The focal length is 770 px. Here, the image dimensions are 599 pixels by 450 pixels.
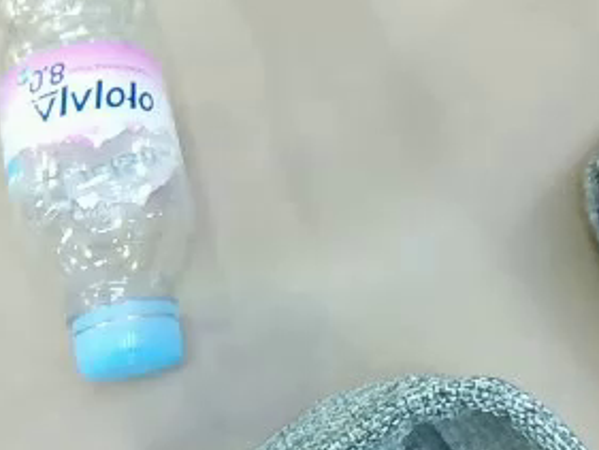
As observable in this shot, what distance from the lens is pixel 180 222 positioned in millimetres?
249

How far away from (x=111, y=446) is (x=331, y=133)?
129mm

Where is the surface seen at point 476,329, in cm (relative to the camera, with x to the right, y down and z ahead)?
(5.8, 3.3, 24.7)

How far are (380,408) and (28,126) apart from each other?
0.14m

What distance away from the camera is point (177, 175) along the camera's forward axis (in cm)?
24.8

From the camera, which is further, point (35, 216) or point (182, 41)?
point (182, 41)

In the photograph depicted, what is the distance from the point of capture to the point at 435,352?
0.806ft

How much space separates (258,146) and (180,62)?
0.04 m

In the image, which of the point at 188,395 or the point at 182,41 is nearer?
the point at 188,395

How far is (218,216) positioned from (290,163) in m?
0.03

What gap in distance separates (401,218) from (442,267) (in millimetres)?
21

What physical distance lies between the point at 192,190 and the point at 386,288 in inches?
2.86

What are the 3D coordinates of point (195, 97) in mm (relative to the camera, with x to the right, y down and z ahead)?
(-36, -46, 269)

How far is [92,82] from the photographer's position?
0.23 metres

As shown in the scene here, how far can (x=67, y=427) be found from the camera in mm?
241

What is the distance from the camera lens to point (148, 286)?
0.786ft

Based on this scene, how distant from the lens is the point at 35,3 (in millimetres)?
251

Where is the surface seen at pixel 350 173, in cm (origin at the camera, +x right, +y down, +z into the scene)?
(1.7, -1.7, 26.1)

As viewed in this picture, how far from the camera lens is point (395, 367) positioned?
24.4 centimetres

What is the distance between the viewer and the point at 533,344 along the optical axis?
9.68 inches
